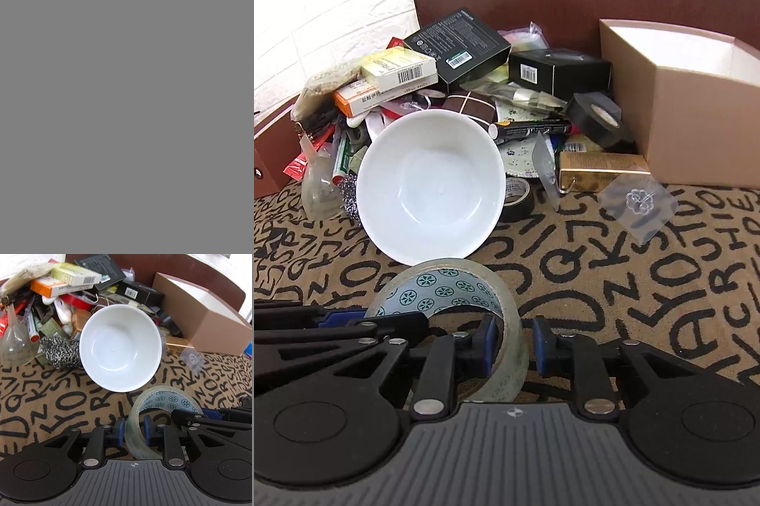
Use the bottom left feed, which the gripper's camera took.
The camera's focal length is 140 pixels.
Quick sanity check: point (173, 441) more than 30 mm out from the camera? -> yes
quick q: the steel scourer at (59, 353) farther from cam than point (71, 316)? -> no
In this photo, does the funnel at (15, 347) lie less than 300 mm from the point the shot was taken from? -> yes
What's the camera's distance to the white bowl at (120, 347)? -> The white bowl at (120, 347) has a depth from the camera of 225 mm.
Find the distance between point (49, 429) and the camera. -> In camera coordinates, point (49, 429) has a depth of 151 mm.
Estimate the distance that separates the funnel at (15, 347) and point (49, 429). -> distance from the funnel at (15, 347) to point (49, 429) is roughly 157 mm
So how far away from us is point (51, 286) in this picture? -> From where the picture was taken, point (51, 286) is about 173 mm away.
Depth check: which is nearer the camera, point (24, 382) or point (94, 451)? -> Between point (94, 451) and point (24, 382), the nearer to the camera turns out to be point (94, 451).
